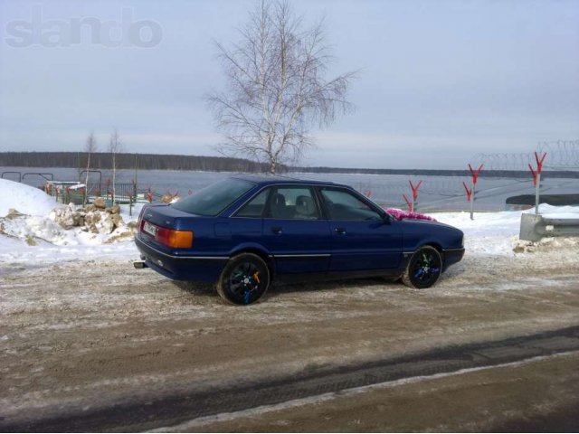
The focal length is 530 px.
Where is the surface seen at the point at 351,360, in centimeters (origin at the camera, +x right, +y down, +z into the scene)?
(55, 128, 473)

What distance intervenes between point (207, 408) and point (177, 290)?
3089mm

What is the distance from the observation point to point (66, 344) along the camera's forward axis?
15.5 feet

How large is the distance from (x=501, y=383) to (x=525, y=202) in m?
20.5

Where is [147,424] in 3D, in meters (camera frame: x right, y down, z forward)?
(-0.92, 1.35, 3.45)

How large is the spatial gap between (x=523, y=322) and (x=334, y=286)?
249 centimetres

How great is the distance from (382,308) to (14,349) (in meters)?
3.97

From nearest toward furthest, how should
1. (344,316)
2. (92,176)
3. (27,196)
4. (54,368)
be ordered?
(54,368)
(344,316)
(27,196)
(92,176)

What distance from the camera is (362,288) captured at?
7438 millimetres

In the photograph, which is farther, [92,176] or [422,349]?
[92,176]

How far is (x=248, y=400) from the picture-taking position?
386 cm

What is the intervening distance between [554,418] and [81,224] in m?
11.9

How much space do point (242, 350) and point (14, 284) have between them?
3531mm

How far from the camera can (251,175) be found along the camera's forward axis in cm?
711

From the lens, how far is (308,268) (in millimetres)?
6535

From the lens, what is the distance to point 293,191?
6.61 meters

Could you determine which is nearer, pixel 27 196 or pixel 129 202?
pixel 27 196

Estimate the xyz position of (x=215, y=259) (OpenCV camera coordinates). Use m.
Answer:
(-0.82, 0.47, 5.89)

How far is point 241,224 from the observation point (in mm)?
6066

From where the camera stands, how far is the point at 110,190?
31.0 m

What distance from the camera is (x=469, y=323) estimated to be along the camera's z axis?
19.8 ft

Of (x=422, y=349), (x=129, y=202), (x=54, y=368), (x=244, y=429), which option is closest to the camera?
(x=244, y=429)

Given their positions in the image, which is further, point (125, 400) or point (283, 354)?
point (283, 354)
